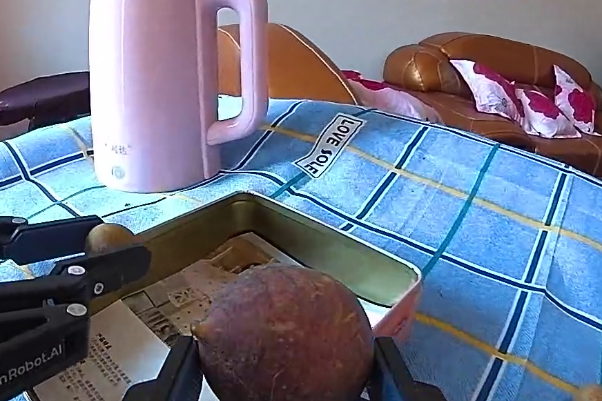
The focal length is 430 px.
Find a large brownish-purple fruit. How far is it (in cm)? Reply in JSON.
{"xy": [285, 339], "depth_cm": 9.6}
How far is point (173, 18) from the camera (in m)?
0.331
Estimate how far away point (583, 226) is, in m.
0.308
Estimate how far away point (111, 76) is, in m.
0.359
